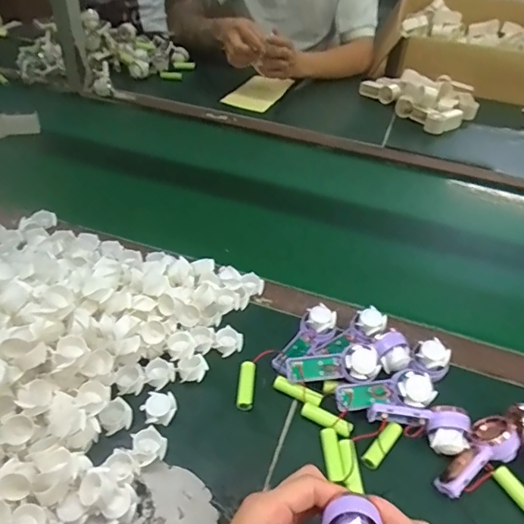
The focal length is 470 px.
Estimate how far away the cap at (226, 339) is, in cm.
52.0
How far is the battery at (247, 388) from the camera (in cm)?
48.2
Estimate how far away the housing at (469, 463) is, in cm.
42.6
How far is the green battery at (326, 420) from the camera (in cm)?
45.7
